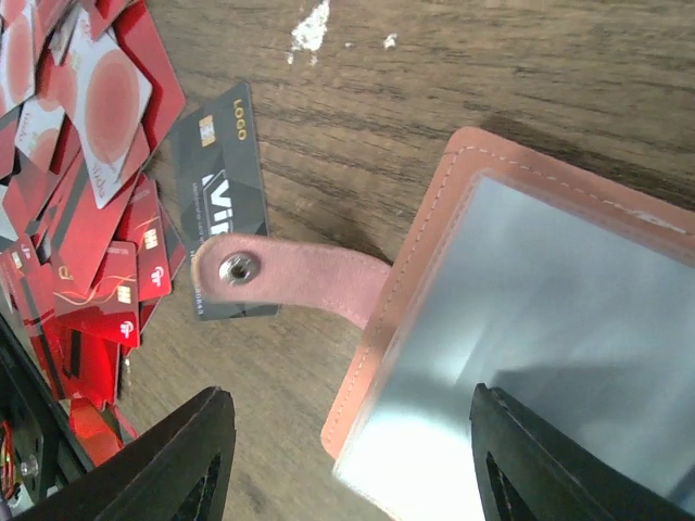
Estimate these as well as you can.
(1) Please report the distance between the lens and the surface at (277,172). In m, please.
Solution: 0.146 m
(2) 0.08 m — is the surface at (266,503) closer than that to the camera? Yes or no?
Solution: no
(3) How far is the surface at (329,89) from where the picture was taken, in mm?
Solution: 130 mm
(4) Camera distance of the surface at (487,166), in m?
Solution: 0.095 m
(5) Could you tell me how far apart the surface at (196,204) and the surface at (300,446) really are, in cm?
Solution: 10.4 cm
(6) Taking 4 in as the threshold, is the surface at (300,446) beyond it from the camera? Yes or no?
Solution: yes
